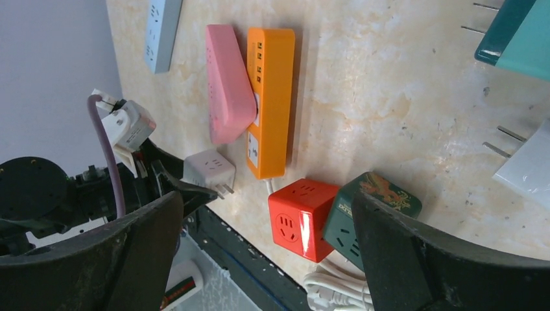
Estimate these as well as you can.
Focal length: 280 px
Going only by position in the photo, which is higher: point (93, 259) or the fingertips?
the fingertips

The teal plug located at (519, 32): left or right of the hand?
right

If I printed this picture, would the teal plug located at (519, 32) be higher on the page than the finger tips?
yes

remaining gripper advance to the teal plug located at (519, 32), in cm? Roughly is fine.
6

